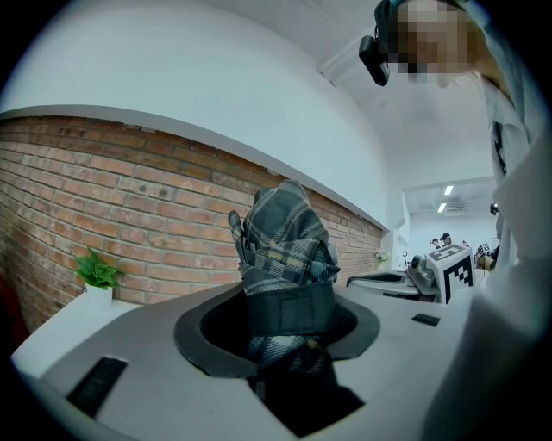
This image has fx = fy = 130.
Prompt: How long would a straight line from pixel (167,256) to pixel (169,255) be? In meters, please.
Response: Approx. 0.008 m

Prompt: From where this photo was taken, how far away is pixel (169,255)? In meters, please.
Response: Approx. 0.425 m

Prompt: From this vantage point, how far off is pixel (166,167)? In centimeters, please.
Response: Approx. 42.5 cm

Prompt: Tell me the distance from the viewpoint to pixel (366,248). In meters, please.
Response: Approx. 1.472 m

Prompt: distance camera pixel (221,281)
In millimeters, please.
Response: Approx. 530 mm

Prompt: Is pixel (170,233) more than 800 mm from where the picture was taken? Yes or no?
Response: No

